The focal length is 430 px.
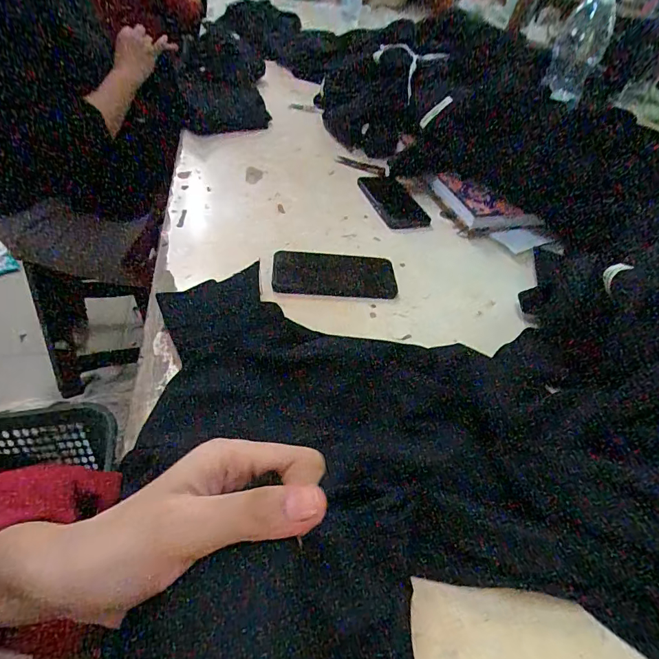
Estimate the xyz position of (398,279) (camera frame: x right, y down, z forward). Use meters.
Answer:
(0.095, -0.069, 0.592)

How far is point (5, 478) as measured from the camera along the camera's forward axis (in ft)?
0.970

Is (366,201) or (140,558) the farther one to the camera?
(366,201)

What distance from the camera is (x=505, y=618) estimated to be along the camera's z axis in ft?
1.055

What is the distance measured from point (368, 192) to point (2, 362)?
1.308m

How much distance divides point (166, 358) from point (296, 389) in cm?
15.3

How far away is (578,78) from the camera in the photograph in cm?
74.2

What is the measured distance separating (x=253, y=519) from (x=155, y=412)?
0.877 ft

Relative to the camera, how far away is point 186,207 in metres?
0.661

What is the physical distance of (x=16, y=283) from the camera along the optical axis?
140.2cm

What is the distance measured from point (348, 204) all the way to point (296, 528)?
617 mm

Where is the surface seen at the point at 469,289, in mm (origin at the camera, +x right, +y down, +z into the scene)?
(197, -56, 607)

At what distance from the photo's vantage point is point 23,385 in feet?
4.414

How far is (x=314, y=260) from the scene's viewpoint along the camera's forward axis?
585 millimetres

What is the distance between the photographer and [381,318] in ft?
1.766

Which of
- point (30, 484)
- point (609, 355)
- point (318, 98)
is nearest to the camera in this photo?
point (30, 484)

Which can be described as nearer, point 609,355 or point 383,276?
point 609,355

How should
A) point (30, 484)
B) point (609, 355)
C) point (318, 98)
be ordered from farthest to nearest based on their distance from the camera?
1. point (318, 98)
2. point (609, 355)
3. point (30, 484)

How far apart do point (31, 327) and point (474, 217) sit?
1364 mm

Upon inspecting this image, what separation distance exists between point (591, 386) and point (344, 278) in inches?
12.15

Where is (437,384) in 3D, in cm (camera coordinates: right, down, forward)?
(10.1, 5.1, 40.3)

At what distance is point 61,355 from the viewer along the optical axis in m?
1.214
